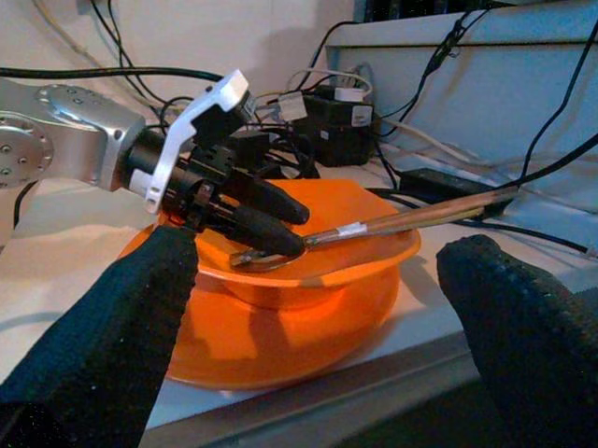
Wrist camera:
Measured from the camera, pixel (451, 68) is 51 centimeters away.
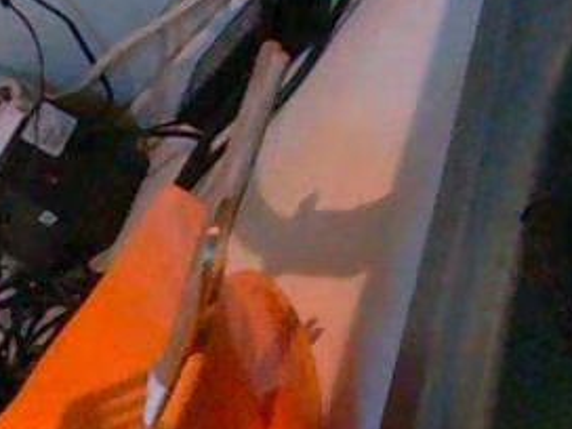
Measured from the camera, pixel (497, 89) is 28 centimeters away.
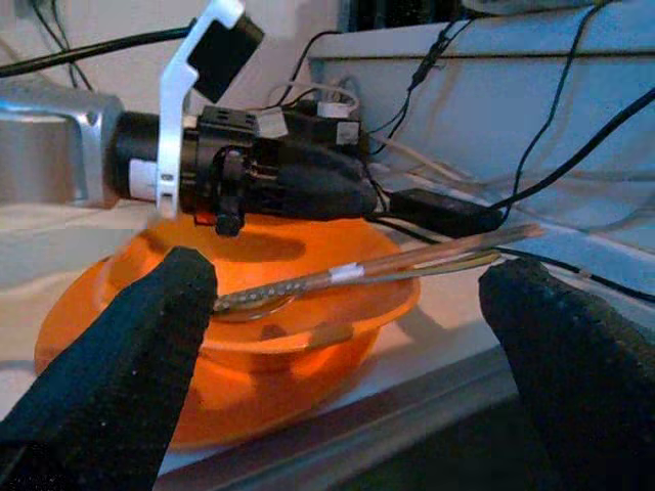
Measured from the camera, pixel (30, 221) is 46 centimeters away.
